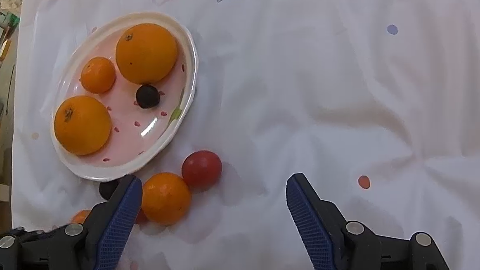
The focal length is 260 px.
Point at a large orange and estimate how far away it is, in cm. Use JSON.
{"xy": [147, 49], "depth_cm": 22.7}
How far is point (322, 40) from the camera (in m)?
0.204
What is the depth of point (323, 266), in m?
0.069
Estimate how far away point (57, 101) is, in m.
0.278
